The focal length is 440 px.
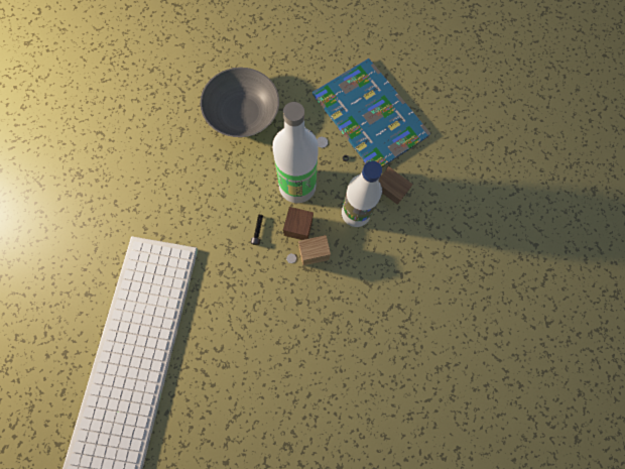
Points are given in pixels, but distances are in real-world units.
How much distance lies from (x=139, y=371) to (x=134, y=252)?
0.725 feet

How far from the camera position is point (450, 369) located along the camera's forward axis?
82.9cm

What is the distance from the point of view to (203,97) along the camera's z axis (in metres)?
0.91

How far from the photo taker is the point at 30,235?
0.88 m

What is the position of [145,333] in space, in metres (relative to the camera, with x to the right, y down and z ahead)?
(-0.307, 0.182, 0.822)

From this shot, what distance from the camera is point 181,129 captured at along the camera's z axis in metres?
0.94

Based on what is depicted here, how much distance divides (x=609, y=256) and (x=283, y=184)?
27.00 inches

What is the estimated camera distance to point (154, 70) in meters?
0.98

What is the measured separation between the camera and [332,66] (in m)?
0.99

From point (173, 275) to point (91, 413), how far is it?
0.892 feet

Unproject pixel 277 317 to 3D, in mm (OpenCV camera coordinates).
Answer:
(-67, 159, 849)

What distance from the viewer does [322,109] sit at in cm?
95.9

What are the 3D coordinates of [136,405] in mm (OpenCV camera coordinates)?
(-311, 303, 791)

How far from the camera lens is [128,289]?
0.84 metres

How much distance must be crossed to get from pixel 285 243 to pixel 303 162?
0.711 feet

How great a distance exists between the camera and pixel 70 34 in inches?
39.12

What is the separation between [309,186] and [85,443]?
60.0 centimetres

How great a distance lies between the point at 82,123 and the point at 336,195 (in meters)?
0.56
